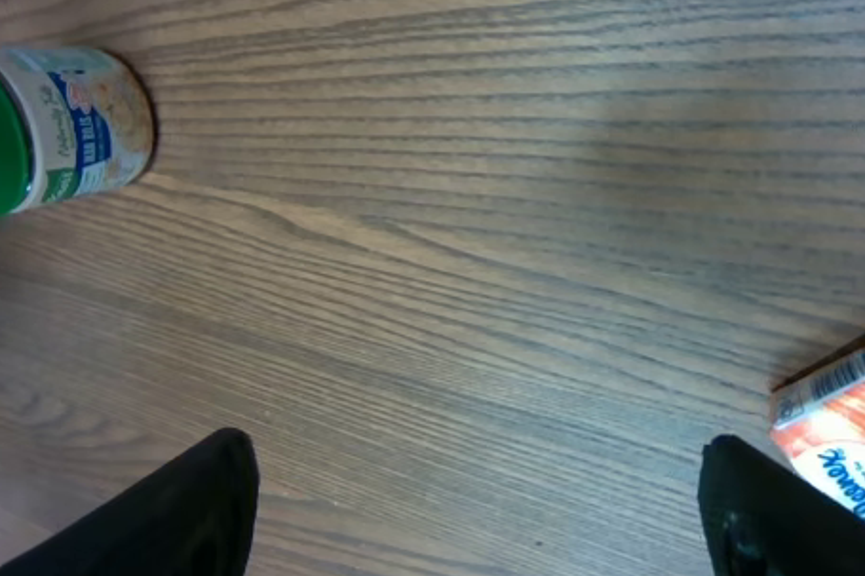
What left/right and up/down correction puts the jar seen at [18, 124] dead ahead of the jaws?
Left by 0.173 m / up by 0.015 m
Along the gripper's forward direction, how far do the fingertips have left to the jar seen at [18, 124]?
0.149 m
